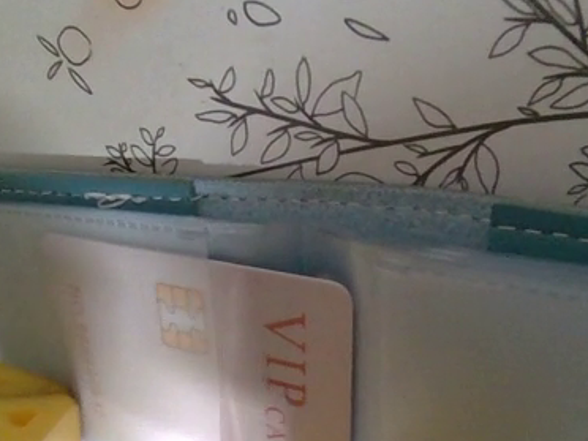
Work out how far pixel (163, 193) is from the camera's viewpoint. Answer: approximately 9.3 centimeters
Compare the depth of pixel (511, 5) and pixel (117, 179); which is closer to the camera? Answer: pixel (511, 5)
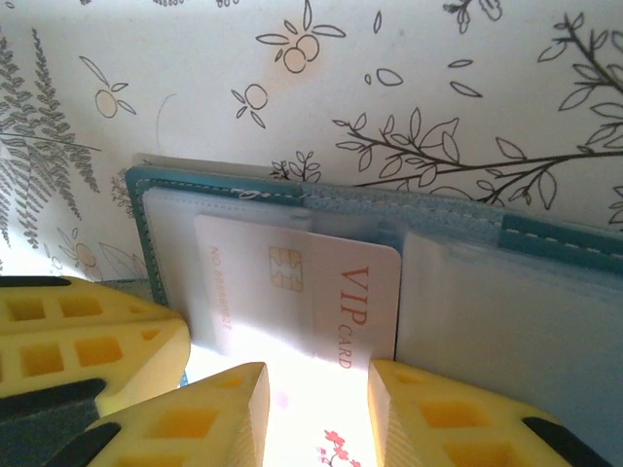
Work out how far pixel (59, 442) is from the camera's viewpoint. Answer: approximately 7.9 centimeters
